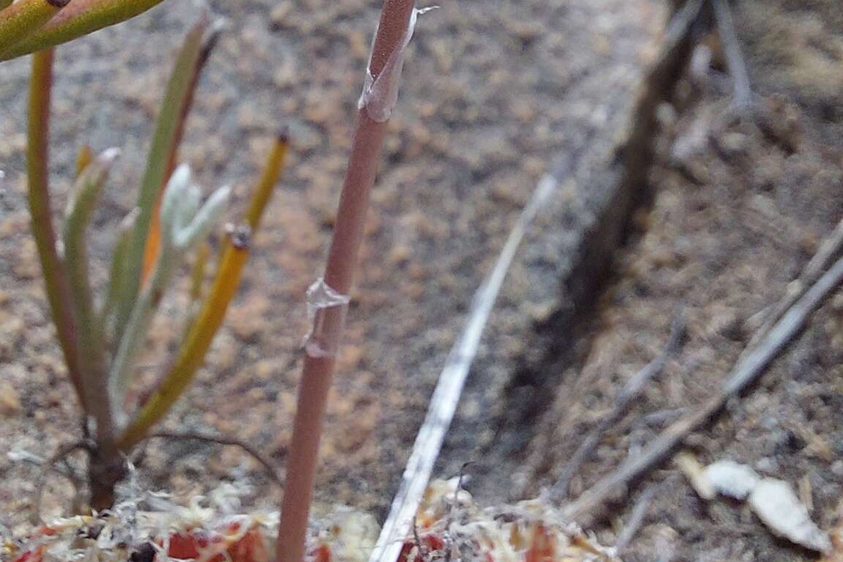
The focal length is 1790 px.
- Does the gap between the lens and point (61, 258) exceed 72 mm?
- yes
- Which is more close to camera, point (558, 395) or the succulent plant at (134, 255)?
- The succulent plant at (134, 255) is closer to the camera.
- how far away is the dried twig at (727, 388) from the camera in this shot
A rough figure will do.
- Roughly 18 cm from the viewpoint.
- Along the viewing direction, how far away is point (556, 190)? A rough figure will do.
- Approximately 20 cm.
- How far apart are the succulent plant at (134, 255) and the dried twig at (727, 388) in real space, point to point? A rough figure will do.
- My estimate is 6 cm.
